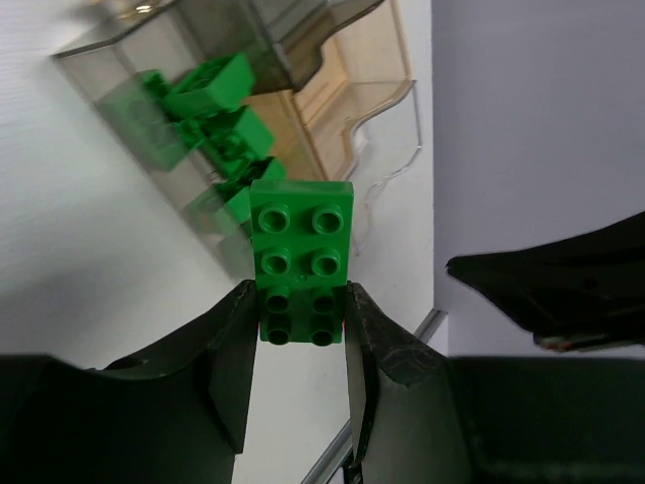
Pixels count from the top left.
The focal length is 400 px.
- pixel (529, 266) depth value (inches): 9.9
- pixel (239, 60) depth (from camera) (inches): 9.2
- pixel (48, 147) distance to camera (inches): 7.9
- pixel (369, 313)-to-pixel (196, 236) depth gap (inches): 7.0
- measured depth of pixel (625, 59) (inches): 19.6
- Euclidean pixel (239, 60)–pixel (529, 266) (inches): 8.5
